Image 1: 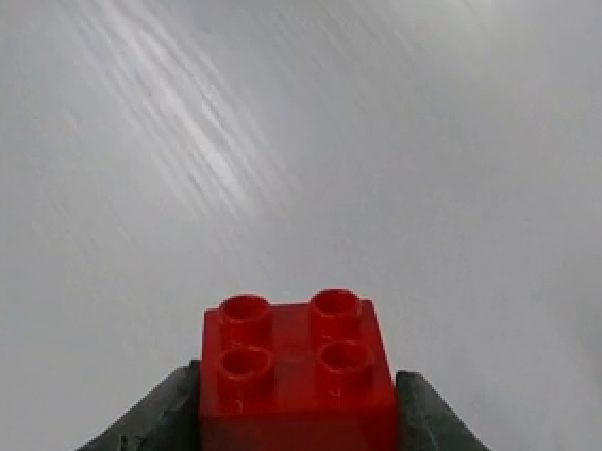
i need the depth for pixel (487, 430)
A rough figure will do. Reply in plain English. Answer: 29 centimeters or so.
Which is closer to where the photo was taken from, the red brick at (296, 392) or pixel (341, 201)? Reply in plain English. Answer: It looks like the red brick at (296, 392) is nearer.
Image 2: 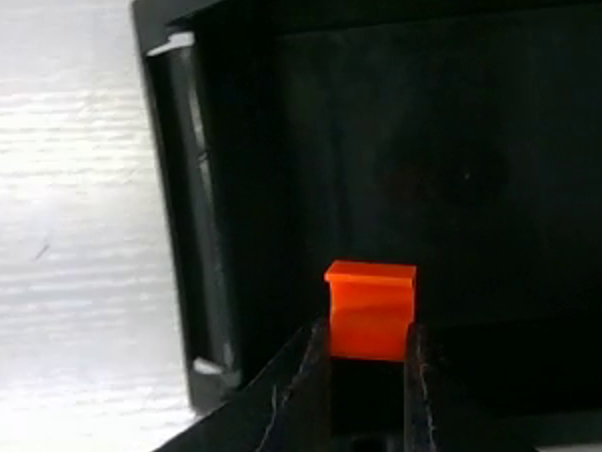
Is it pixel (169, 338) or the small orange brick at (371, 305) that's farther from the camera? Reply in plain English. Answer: That would be pixel (169, 338).
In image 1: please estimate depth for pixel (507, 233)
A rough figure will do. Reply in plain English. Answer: Pixel (507, 233) sits about 29 centimeters away.
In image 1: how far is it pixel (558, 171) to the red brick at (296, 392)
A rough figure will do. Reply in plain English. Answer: Best guess: 18 centimeters.
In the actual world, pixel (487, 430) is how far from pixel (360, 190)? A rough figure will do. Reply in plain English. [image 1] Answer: Straight line: 10 centimeters.
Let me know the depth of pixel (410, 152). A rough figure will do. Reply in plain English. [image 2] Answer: Depth: 25 centimeters.
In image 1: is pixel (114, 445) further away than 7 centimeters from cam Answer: Yes
